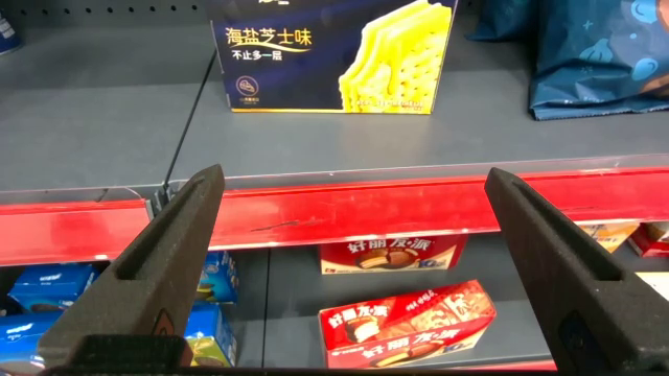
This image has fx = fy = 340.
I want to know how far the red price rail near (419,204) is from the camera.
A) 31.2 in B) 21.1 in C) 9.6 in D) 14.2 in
C
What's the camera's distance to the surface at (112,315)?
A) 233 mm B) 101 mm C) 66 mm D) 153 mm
C
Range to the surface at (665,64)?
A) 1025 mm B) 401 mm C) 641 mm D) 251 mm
D
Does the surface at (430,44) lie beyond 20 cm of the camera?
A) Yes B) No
A
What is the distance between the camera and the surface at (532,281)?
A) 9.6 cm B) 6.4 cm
A
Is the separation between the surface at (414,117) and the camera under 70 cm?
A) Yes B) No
A
